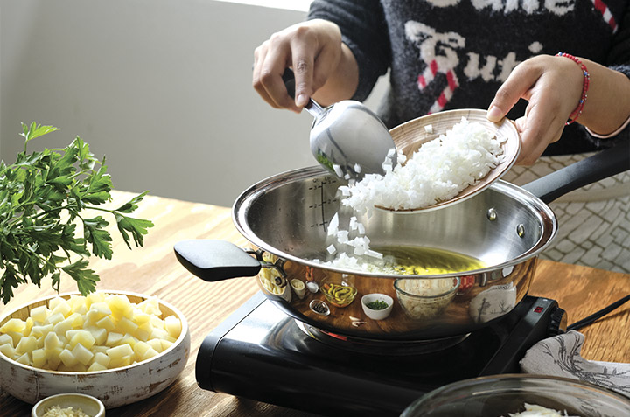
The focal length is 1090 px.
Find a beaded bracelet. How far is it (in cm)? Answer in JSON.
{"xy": [584, 87], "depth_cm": 109.4}
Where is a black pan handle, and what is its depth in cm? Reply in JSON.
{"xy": [215, 260], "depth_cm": 85.8}
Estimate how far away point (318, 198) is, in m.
1.040
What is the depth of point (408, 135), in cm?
108.4
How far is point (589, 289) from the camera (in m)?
1.104
